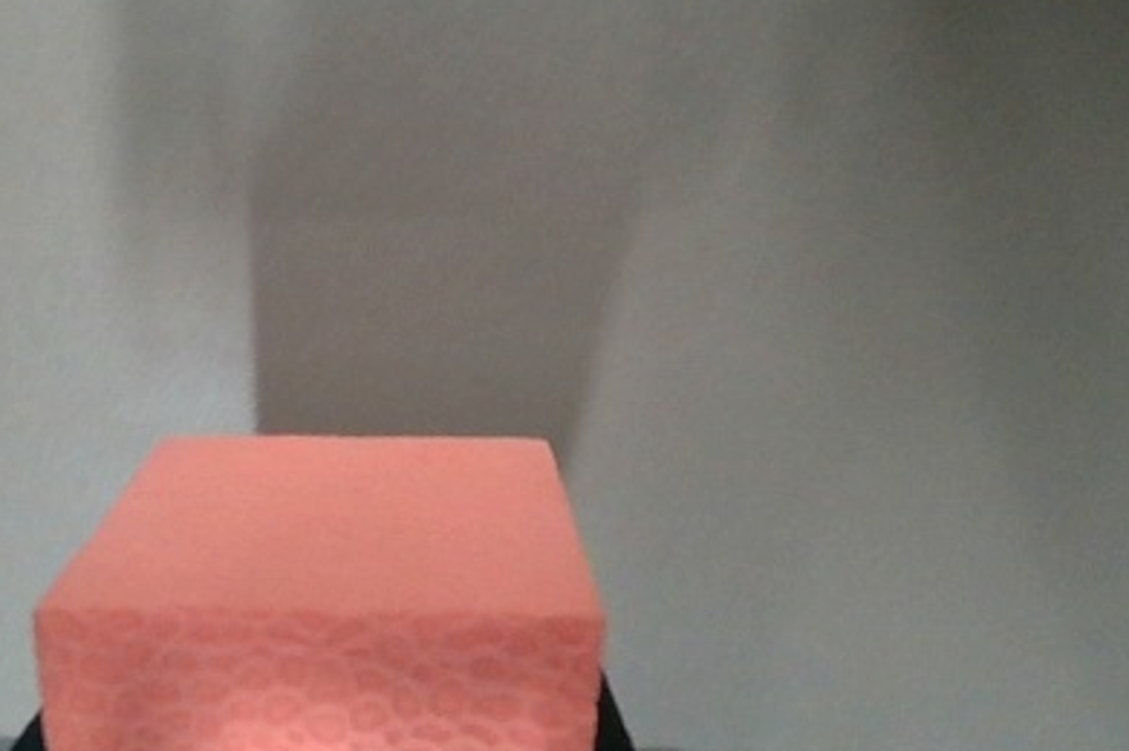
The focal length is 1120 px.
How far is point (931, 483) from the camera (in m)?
0.226
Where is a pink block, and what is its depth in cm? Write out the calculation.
Location: (324, 648)
Endpoints: (44, 707), (593, 707)
Apparent span = 593 − 44 = 549 px
Physical span ≈ 5.4 cm
Depth = focal length × physical span / apparent span = 1120 × 5.4 / 549 = 11.0 cm
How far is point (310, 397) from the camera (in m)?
0.222
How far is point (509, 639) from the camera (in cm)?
10.6
